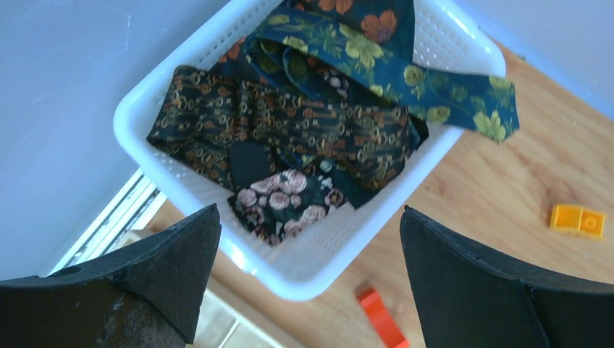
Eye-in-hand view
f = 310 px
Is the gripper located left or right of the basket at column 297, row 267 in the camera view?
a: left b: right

b

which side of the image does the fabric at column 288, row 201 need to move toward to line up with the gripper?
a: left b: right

b

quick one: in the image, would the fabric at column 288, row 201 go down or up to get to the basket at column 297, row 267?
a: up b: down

b

